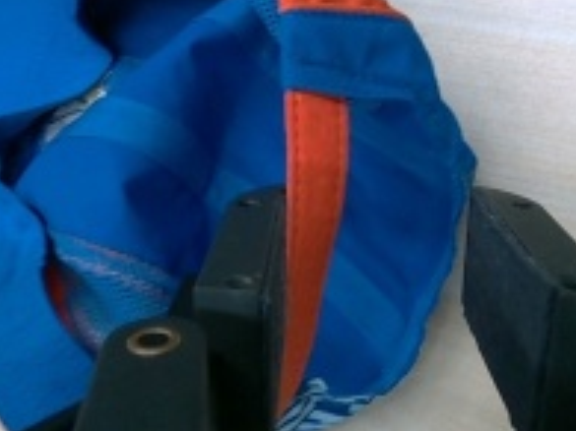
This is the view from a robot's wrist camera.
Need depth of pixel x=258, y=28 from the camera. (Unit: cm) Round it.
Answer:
19
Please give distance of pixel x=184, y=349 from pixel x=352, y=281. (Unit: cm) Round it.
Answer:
12
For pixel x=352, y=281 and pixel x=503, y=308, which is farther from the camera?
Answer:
pixel x=352, y=281
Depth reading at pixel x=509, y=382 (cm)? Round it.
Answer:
8
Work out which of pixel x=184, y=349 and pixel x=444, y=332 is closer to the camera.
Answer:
pixel x=184, y=349
